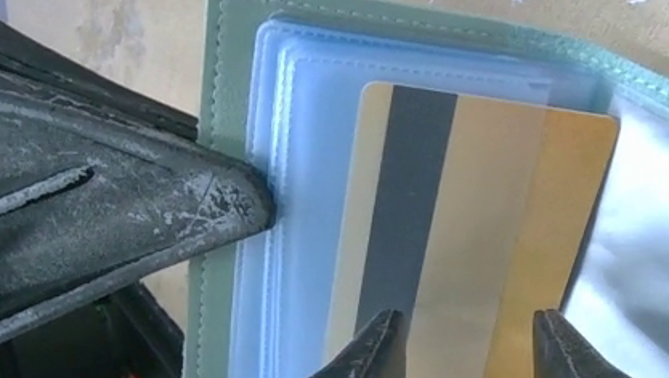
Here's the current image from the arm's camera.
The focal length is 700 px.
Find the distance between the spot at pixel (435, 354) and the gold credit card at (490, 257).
approx. 2.8 centimetres
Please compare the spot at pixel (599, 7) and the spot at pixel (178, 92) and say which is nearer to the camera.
the spot at pixel (599, 7)
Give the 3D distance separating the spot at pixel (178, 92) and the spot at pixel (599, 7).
approx. 23.8 centimetres
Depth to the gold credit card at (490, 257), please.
approx. 15.1 centimetres
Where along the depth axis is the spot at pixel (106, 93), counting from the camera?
approx. 15.6 centimetres
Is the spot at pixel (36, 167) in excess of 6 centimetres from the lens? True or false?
true
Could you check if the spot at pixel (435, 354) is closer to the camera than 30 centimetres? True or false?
true
